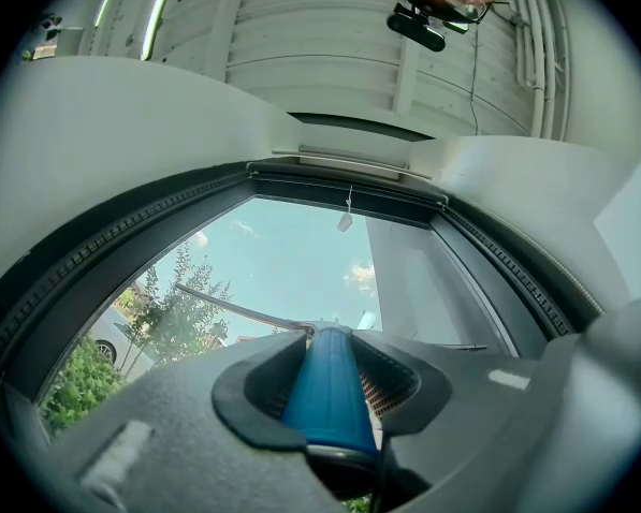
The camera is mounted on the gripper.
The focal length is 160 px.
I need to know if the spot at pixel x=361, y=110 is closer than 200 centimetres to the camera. yes
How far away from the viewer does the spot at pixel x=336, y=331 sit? around 10.9 centimetres
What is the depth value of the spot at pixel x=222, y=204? around 39.6 centimetres
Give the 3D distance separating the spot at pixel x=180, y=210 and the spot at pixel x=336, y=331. around 36.6 centimetres
